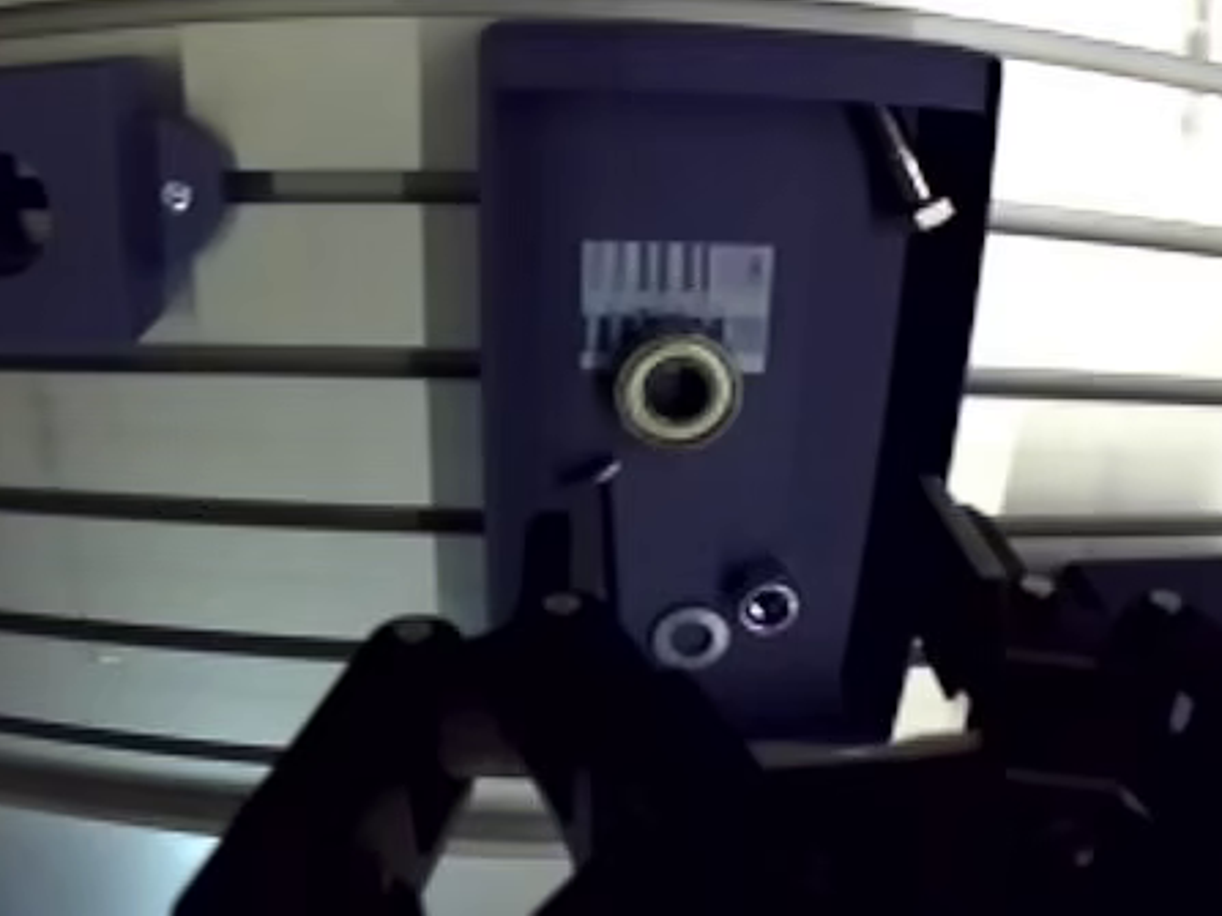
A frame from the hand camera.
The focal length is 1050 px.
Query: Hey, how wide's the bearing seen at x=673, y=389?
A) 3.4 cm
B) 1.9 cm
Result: A
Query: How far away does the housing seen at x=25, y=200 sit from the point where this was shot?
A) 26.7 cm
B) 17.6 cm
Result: A
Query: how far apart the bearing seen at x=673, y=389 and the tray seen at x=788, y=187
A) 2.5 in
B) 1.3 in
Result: A
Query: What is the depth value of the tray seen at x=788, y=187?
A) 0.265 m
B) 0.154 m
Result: A
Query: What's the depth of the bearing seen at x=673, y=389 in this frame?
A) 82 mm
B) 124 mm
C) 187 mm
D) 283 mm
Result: D
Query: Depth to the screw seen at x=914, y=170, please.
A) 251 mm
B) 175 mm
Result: A
